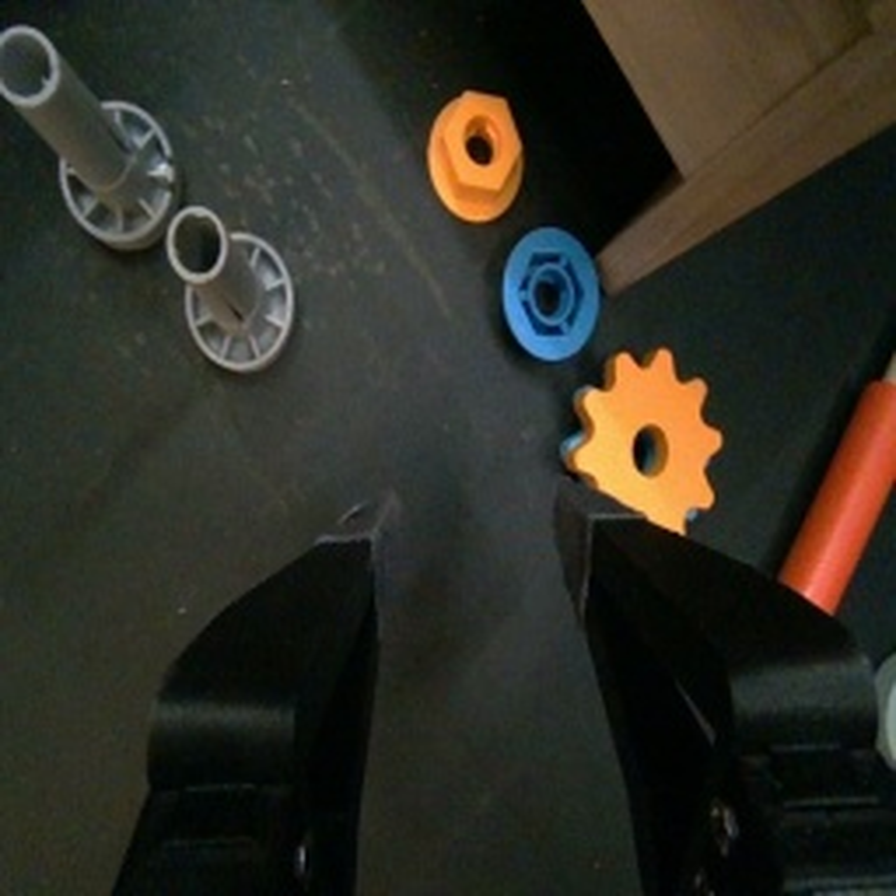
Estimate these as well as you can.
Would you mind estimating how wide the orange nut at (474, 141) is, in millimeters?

30 millimeters

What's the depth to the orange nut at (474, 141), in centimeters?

18.6 centimeters

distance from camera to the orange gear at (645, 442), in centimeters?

19.1 centimeters

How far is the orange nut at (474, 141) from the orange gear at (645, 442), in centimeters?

9.7 centimeters

